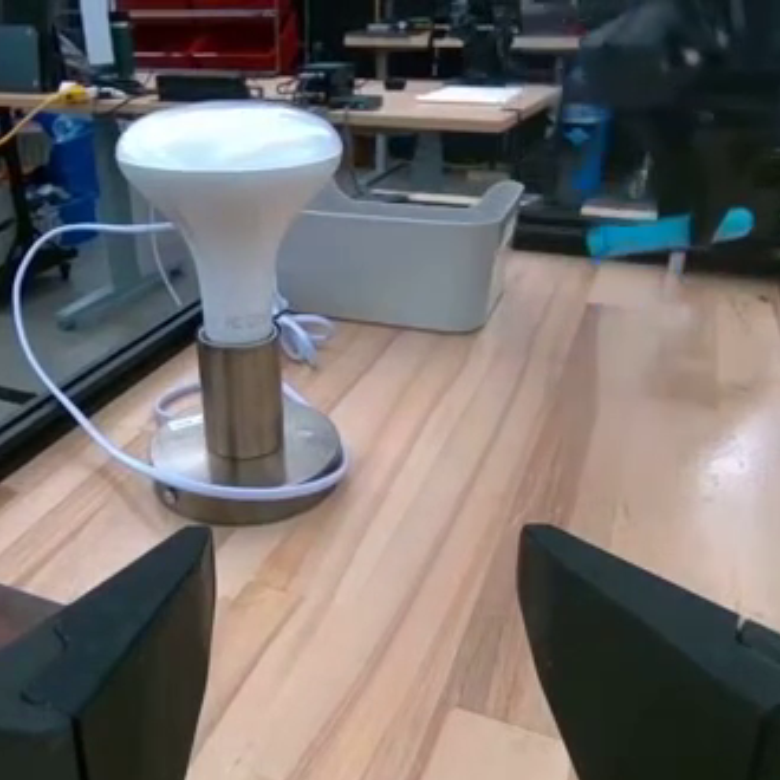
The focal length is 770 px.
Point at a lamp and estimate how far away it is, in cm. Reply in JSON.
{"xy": [228, 164], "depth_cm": 29.2}
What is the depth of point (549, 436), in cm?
42.8
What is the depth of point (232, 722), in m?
0.27
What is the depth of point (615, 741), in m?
0.08
